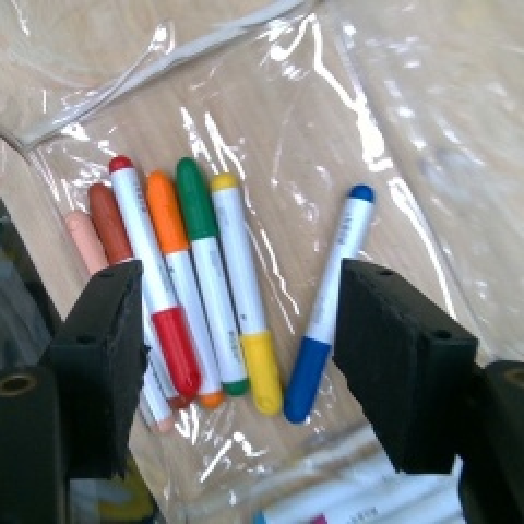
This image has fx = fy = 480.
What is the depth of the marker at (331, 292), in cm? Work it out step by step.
True span: about 13.3 cm
Opposite edges: (292, 419), (365, 186)
Apparent span = sqrt((365 - 292)^2 + (419 - 186)^2) = 244 px
Distance from the camera = focal length * true span / apparent span = 480 * 13.3 / 244 = 26.2 cm
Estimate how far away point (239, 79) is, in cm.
27.7
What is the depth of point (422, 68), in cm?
27.3
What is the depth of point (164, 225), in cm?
26.0
